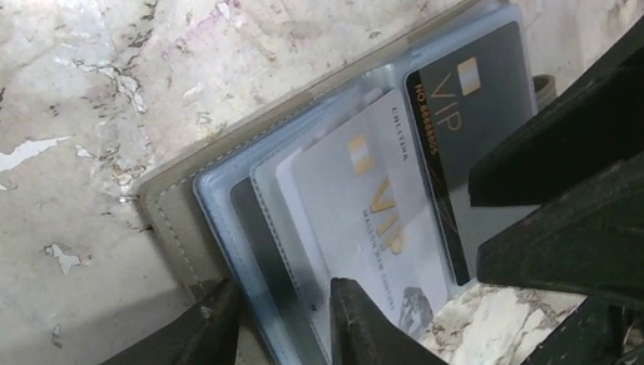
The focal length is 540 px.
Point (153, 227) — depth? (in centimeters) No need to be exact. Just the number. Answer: 14
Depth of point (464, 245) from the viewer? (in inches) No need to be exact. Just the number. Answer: 8
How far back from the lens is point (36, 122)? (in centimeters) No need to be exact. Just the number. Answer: 12
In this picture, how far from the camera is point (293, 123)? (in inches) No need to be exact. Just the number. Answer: 6
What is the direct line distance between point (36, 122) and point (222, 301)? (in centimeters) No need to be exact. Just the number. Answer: 6
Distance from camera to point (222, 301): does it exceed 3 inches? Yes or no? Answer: Yes
